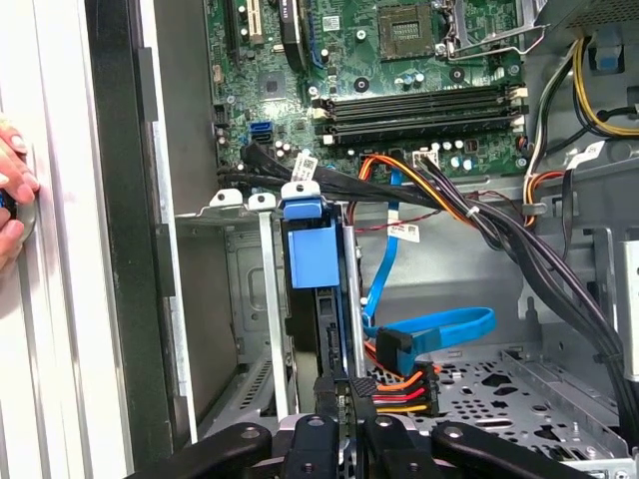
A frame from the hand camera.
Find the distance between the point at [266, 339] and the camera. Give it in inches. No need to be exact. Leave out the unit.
13

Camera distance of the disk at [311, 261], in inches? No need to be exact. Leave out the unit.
7

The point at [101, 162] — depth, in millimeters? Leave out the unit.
166

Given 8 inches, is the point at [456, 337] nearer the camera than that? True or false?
true

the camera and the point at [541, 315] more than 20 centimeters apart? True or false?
true

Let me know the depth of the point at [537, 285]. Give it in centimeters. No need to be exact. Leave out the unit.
21

